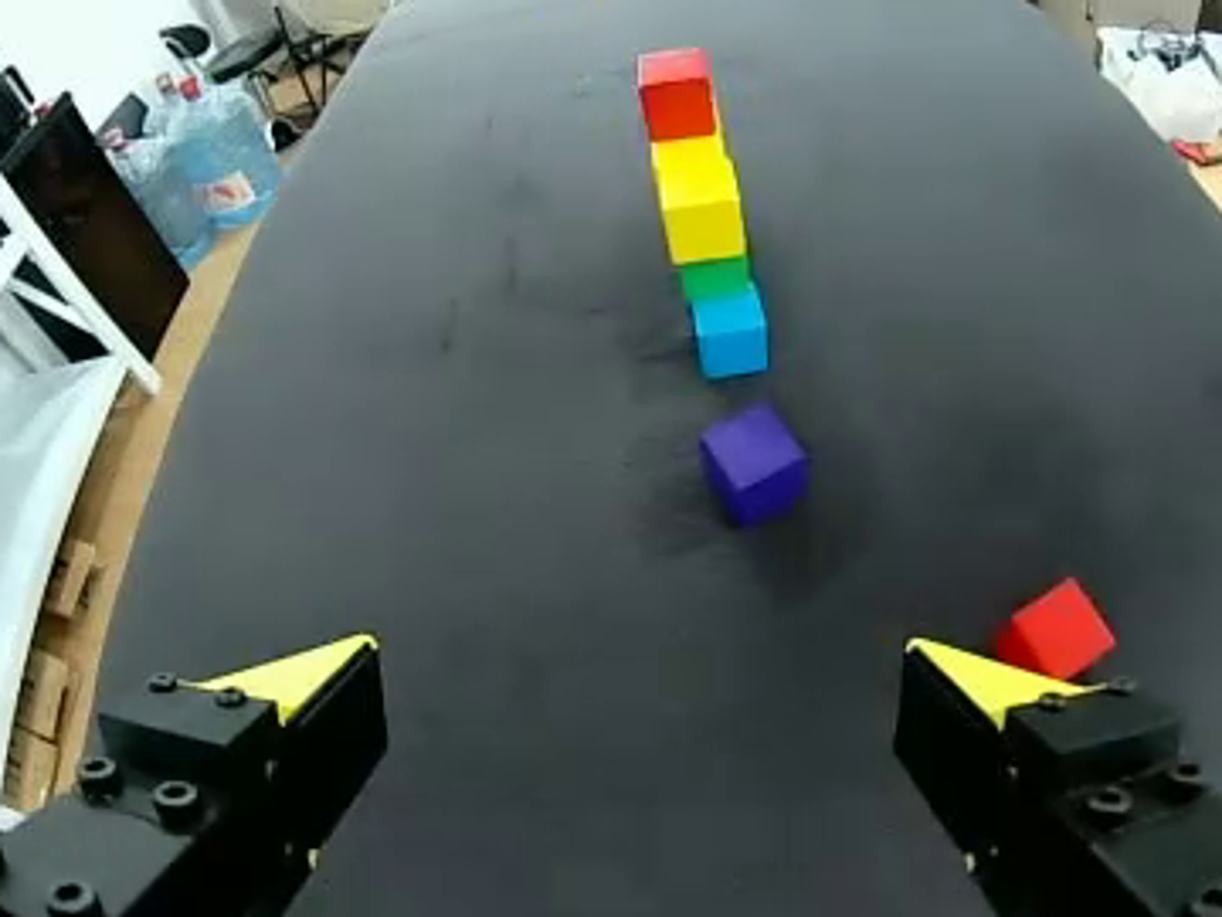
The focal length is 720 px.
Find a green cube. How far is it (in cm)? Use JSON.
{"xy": [707, 280], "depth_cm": 31.0}
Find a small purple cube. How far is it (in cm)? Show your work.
Location: (751, 456)
Endpoints: (733, 419), (780, 513)
Span in the image = sqrt((780 - 733)**2 + (513 - 419)**2) = 105 px
Actual span ~ 4.2 cm
Distance = focal length * actual span / span in the image = 720 * 4.2 / 105 = 28.8 cm
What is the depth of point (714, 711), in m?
0.24
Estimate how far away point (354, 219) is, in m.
0.47
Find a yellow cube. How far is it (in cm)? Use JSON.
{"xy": [697, 188], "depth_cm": 27.7}
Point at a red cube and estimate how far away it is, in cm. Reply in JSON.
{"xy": [667, 76], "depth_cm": 28.1}
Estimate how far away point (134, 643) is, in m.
0.28
